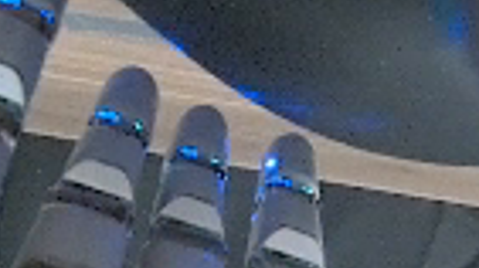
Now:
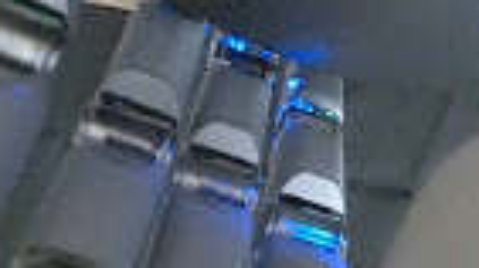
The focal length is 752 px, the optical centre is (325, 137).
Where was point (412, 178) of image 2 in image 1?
out of view
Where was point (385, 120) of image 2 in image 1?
[375, 244]
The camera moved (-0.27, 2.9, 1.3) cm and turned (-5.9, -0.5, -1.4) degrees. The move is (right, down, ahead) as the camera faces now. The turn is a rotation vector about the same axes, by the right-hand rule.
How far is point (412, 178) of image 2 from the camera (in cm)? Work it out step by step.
Same point in image 1: out of view, so can't triangulate
Depth by eye ≈ 56.2 cm
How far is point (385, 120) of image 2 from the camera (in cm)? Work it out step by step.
Same point in image 1: (375, 244)
Lens distortion: small, but non-square pixels can throw off triangulation
Depth by eye ≈ 56.2 cm
